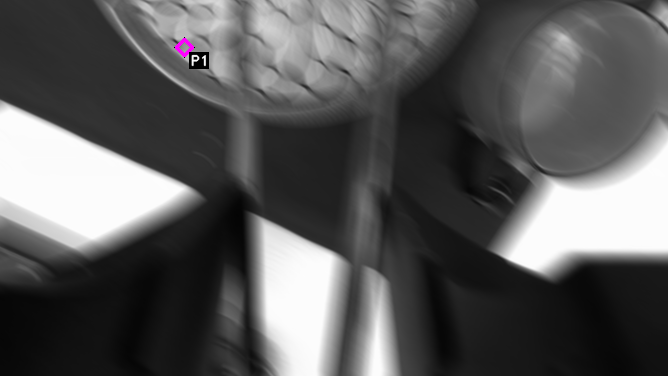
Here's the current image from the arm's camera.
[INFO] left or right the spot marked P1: left
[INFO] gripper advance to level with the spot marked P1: 0.113 meters
